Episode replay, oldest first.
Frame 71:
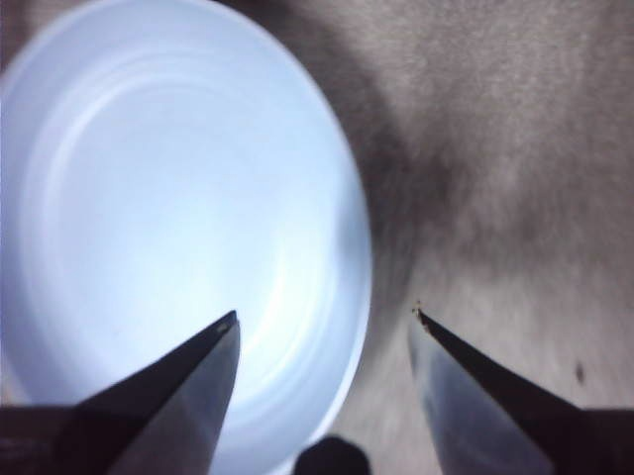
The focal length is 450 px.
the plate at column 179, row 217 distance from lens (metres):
0.20
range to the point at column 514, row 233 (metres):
0.15
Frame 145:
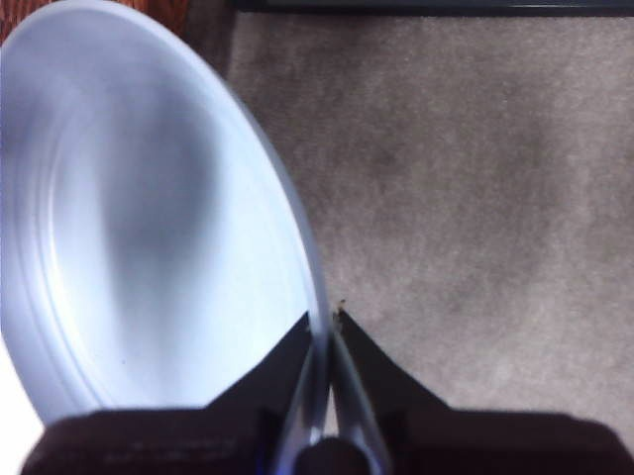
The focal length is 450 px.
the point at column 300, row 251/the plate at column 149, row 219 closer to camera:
point at column 300, row 251
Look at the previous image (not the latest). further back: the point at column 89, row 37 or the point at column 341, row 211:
point at column 89, row 37
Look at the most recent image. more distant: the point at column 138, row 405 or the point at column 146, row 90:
point at column 138, row 405
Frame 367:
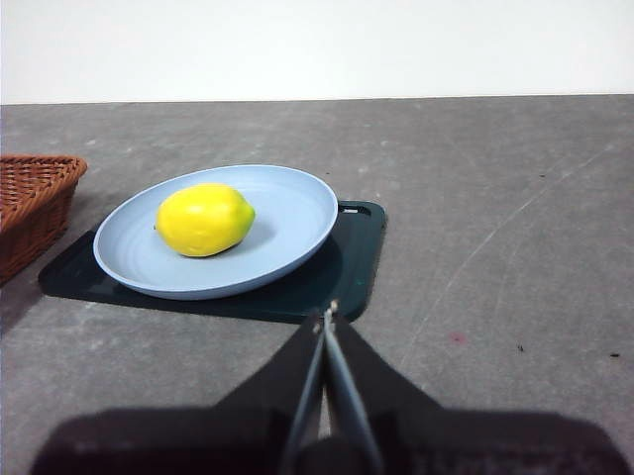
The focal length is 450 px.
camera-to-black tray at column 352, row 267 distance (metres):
0.35
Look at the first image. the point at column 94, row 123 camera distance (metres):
0.21
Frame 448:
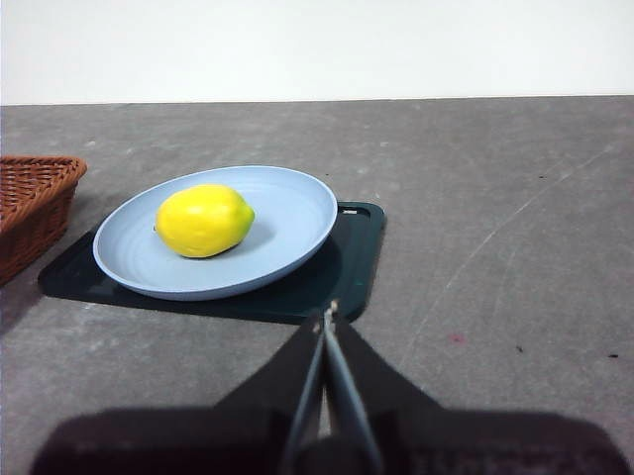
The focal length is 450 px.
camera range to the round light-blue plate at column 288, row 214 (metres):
0.41
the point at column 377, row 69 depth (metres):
0.71
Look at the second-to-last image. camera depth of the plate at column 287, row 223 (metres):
0.40
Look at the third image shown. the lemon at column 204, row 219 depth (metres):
0.34
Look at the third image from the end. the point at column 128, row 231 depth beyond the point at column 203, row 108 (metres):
0.04
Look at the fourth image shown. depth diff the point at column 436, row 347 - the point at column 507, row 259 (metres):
-0.07
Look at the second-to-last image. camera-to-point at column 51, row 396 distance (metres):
0.27
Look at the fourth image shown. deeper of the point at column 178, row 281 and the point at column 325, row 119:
point at column 325, row 119
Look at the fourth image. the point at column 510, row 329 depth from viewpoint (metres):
0.29
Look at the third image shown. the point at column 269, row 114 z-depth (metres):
0.70
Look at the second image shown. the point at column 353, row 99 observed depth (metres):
0.25
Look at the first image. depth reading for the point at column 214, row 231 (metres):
0.19
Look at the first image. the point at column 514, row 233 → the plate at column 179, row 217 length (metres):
0.14
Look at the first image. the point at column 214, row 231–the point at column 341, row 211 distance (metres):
0.06
